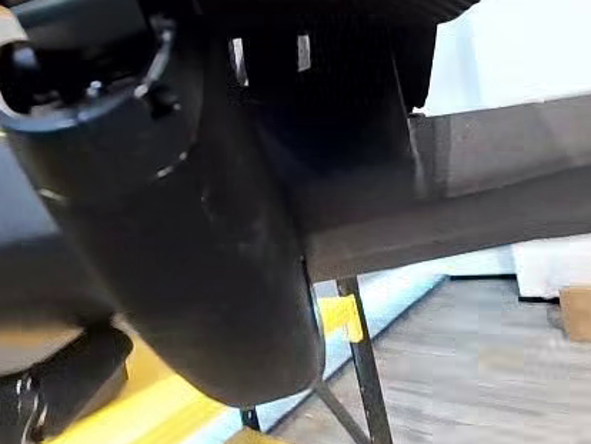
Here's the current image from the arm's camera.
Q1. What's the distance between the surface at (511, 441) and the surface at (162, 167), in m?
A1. 1.520 m

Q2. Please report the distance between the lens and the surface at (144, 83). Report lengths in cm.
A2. 5.9 cm

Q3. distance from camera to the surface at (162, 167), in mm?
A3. 65 mm

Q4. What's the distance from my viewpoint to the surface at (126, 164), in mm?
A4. 64 mm

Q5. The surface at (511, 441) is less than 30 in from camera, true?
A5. nope

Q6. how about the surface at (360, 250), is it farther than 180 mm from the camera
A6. nope

